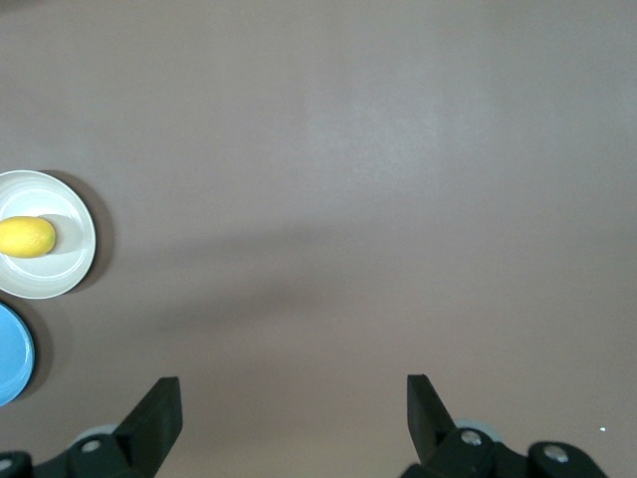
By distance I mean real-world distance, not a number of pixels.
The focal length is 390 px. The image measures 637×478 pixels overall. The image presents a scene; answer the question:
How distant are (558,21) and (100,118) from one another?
689mm

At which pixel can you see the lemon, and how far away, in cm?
[25,236], 53.7 cm

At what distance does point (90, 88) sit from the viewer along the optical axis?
1.879 feet

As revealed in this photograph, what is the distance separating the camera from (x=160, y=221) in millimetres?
596

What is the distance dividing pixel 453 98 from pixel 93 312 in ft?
2.139

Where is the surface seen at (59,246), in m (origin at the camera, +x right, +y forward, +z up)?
(-0.404, 0.589, -0.009)

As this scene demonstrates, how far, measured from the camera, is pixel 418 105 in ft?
1.858

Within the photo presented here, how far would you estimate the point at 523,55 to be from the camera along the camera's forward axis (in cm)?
55.5

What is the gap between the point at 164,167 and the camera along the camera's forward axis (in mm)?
585

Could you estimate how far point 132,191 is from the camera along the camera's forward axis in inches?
23.27

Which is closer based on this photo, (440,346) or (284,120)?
(284,120)

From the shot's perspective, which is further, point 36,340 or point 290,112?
point 36,340

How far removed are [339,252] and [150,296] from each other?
30.9 cm

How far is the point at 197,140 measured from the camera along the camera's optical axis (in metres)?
0.580

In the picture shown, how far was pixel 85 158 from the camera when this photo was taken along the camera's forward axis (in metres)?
0.586

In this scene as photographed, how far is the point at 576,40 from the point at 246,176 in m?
0.520

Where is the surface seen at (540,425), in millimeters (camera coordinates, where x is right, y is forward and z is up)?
(361, 625, -304)
